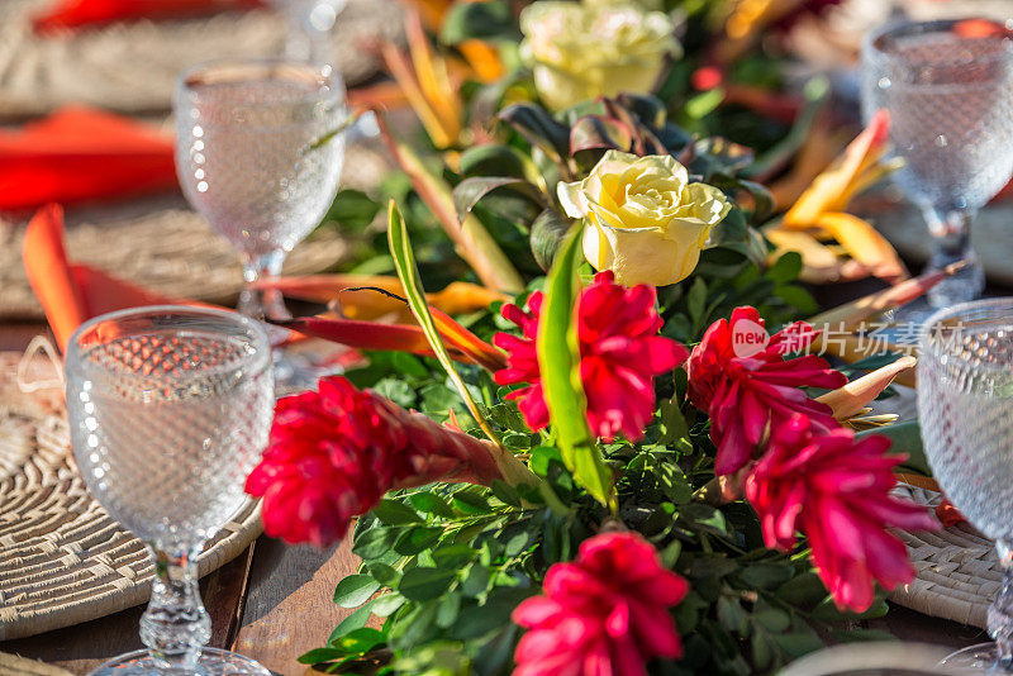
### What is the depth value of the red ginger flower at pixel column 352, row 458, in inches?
About 29.4 in.

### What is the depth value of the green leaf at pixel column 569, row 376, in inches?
About 29.6 in.

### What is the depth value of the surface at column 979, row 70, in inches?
About 43.2 in.

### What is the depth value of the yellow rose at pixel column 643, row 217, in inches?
About 33.9 in.

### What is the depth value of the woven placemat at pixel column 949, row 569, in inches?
About 34.5 in.

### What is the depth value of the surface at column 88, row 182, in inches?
About 55.3 in.

